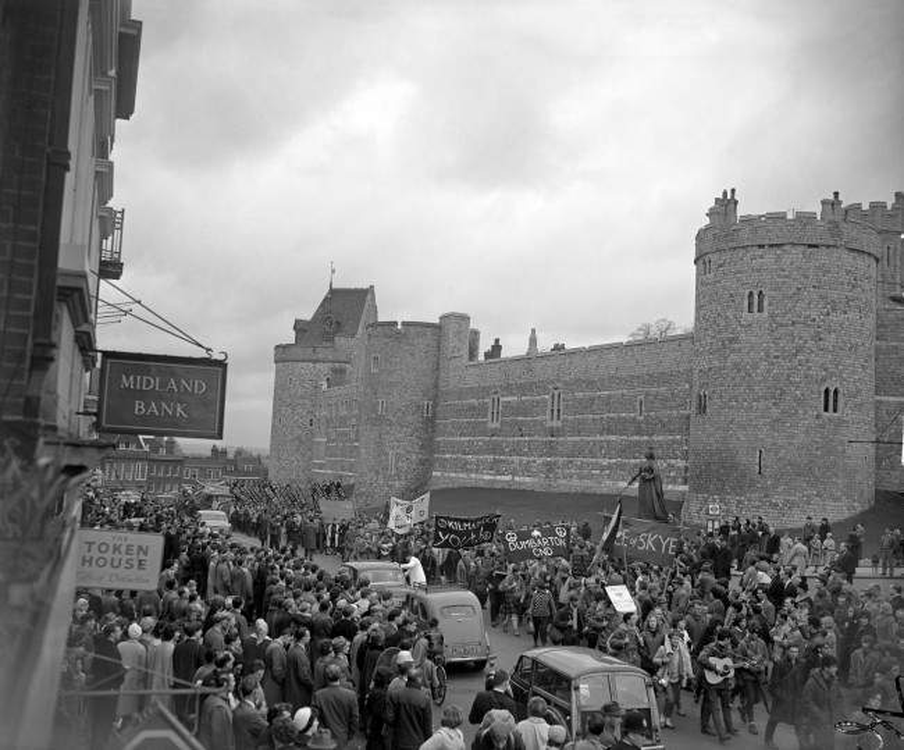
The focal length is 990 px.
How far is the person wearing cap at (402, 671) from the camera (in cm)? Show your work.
Opposite edges: (404, 650), (394, 691)
Physical size: about 39.3 cm
Size in the image = sqrt((404 - 394)^2 + (691 - 650)^2) = 42 px
Distance from the camera = focal length * physical size / size in the image = 990 * 39.3 / 42 = 926.4 cm
